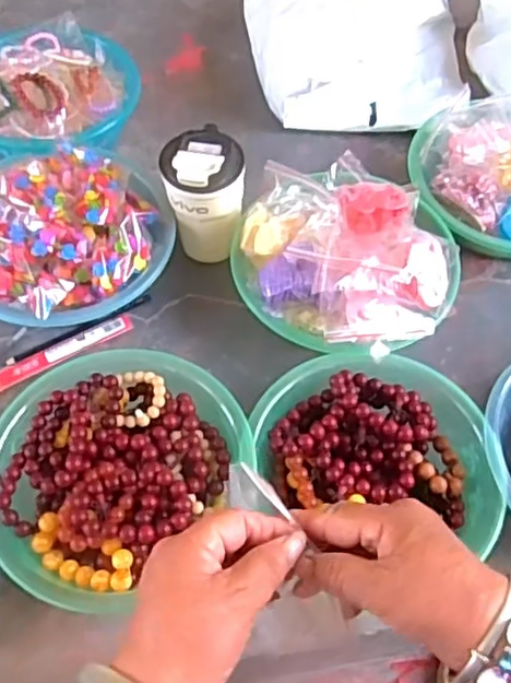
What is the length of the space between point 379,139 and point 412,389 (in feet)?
1.371

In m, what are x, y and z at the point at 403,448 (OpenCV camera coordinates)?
(0.142, 0.103, 0.655)

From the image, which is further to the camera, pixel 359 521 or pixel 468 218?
pixel 468 218

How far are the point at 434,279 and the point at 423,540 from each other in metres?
0.408

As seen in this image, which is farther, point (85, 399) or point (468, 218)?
point (468, 218)

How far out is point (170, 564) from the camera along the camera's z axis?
32.5cm

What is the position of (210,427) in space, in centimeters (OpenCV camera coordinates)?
(-4.4, 8.4, 66.4)

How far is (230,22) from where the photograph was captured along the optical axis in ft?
3.439

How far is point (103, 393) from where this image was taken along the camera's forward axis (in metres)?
0.651

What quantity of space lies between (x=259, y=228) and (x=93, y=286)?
0.586ft

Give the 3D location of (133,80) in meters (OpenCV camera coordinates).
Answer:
(-0.152, -0.325, 0.887)

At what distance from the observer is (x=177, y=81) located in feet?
3.238

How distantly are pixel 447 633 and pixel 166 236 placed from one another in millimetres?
539

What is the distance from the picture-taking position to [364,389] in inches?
26.69

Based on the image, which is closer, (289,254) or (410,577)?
(410,577)

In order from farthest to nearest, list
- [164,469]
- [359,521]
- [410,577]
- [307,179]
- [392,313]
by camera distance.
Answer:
[307,179], [392,313], [164,469], [359,521], [410,577]

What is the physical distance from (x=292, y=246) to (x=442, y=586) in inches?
17.87

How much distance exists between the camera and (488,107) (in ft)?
2.745

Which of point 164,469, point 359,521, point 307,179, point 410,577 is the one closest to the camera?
point 410,577

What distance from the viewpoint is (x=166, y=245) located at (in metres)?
0.744

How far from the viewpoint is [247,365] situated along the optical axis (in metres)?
0.756

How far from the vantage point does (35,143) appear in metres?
0.818

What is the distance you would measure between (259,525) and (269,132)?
696 millimetres
